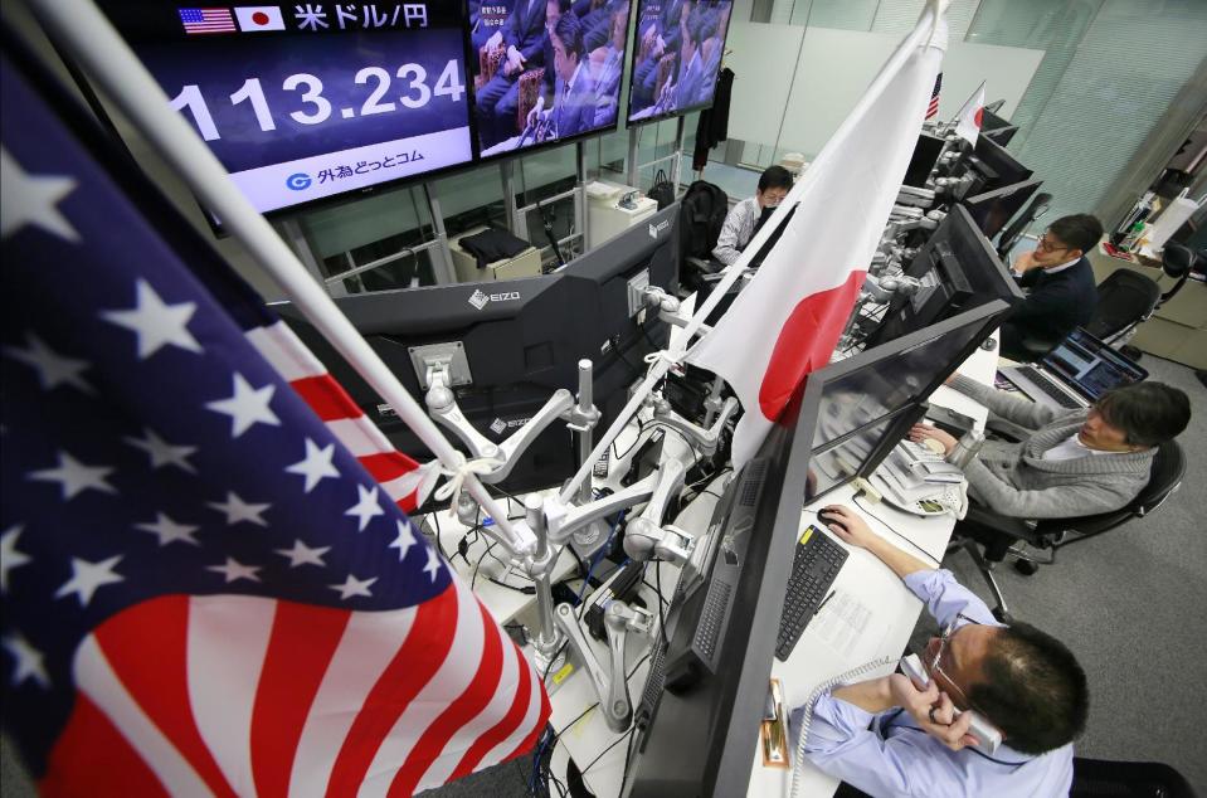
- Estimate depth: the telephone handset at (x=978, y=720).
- 83.6 centimeters
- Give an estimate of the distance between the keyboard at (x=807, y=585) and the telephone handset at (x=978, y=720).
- 33.2 centimeters
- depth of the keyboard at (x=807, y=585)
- 109.7 centimeters
